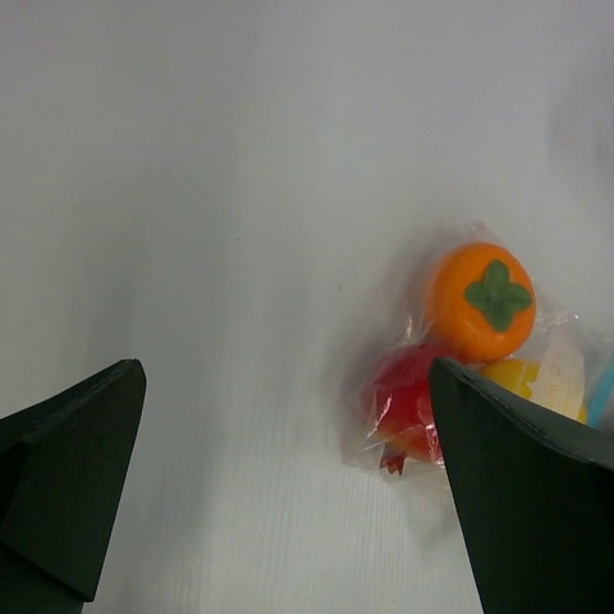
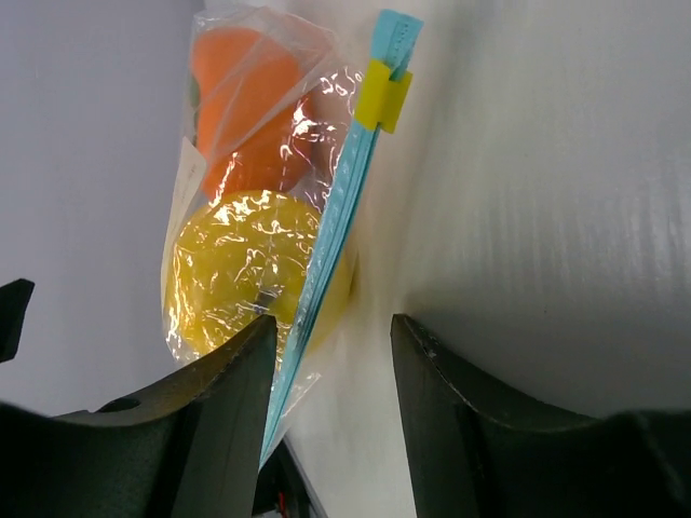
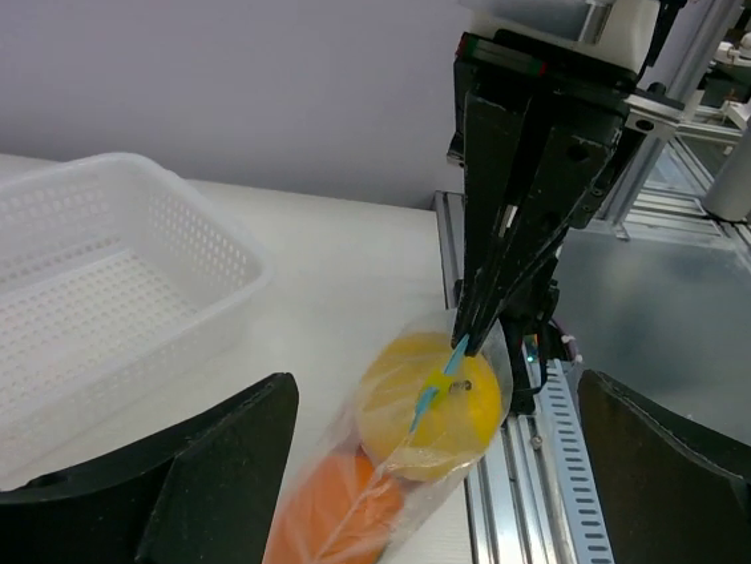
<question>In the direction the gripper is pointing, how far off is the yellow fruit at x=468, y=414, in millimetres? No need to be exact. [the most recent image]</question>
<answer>47 mm.</answer>
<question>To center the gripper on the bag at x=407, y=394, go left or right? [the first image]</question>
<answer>Right.</answer>
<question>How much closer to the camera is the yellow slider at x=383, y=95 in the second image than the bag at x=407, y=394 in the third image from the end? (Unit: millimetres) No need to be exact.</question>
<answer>228 mm.</answer>
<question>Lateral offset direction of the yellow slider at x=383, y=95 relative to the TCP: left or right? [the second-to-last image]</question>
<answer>Right.</answer>
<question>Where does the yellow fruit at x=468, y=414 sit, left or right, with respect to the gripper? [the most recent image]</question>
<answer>Right.</answer>
